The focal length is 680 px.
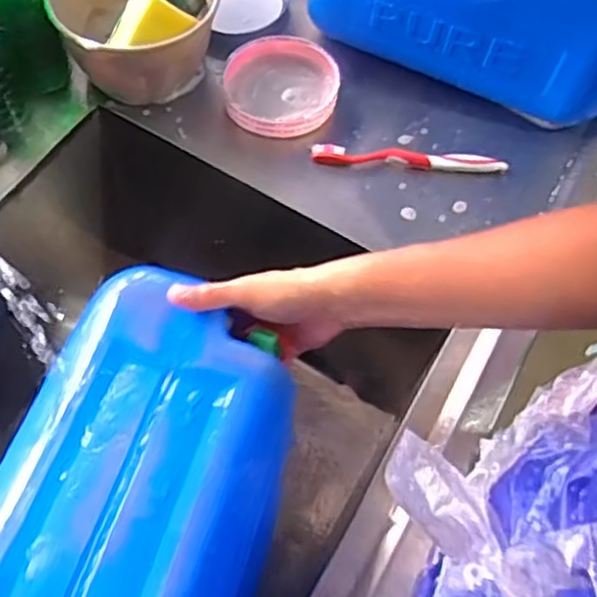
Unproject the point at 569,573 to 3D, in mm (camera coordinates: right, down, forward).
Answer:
(89, 90, 256)

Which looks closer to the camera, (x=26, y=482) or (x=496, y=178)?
(x=26, y=482)

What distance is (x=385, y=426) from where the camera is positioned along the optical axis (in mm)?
926

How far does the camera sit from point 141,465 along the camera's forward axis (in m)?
0.434

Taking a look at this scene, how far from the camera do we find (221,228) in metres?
0.922

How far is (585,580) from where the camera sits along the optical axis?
0.818 ft

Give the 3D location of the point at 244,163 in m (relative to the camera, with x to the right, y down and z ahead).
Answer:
(-0.056, -0.136, 0.664)

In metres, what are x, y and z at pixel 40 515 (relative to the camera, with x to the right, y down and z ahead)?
(-0.158, 0.128, 0.416)

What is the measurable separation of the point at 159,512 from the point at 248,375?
0.106m

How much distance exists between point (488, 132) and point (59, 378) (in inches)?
19.18

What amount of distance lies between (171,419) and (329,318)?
137 millimetres

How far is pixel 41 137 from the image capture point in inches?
27.53

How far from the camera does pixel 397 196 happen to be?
26.21 inches

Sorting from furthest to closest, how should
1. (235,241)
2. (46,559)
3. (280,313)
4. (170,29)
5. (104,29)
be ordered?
(235,241) → (104,29) → (170,29) → (280,313) → (46,559)

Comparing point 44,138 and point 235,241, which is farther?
point 235,241

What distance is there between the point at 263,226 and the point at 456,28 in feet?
1.209

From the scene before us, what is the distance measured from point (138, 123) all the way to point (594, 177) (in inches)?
17.80

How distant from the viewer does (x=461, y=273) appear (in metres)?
0.482

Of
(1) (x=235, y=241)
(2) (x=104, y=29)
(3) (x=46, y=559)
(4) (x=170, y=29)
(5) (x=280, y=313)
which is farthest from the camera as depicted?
(1) (x=235, y=241)

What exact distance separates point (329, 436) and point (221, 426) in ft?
1.541

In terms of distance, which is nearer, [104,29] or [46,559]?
[46,559]

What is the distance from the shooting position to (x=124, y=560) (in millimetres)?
411

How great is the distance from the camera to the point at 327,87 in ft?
2.330
